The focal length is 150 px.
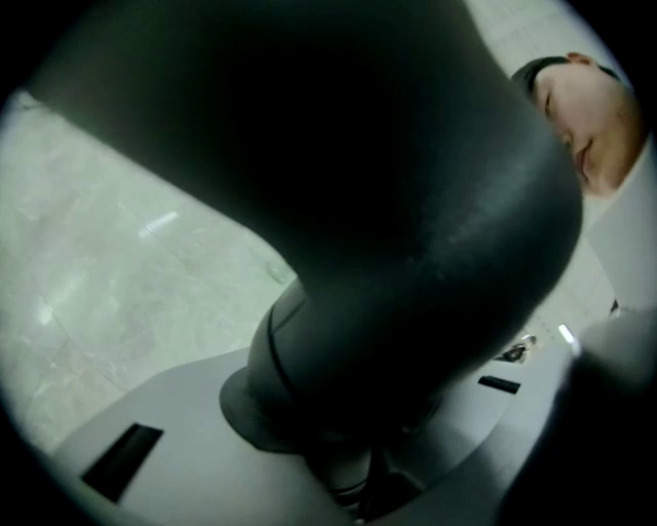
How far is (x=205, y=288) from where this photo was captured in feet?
1.43

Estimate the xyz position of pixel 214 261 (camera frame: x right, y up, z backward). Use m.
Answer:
(-0.428, -0.003, -0.511)

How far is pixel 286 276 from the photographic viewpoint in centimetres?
69.8

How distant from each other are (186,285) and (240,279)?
20.4 cm

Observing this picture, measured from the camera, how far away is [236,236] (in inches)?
26.16

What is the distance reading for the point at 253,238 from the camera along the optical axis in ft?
2.29

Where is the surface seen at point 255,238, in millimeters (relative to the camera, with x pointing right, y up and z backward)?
(-349, 104, -704)

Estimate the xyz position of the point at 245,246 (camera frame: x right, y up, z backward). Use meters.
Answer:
(-0.385, 0.068, -0.681)

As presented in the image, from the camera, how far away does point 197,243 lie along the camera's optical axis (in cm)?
48.8

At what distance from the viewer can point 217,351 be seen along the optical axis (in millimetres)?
353

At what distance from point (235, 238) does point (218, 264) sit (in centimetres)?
18.0

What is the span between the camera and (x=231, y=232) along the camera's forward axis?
65.4 centimetres

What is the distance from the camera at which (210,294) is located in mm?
438

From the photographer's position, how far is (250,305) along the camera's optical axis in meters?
0.54

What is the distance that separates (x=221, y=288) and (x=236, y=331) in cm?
16.0
